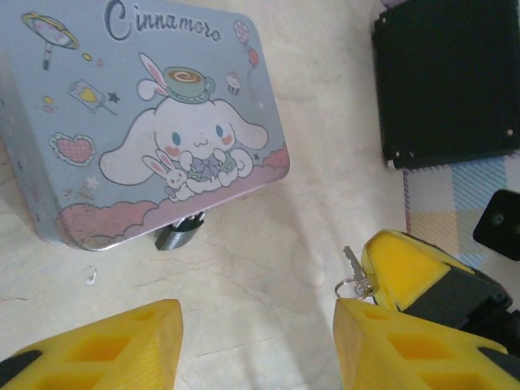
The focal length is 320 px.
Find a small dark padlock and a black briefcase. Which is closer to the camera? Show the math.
Small dark padlock: pixel (180, 236), depth ≈ 24.2 cm
Black briefcase: pixel (447, 81), depth ≈ 51.0 cm
Depths: 24.2 < 51.0
Closer: small dark padlock
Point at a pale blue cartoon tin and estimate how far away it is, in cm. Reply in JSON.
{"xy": [147, 122], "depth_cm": 17.7}
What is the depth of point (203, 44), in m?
0.209
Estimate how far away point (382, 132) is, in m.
0.589
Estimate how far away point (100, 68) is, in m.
0.160
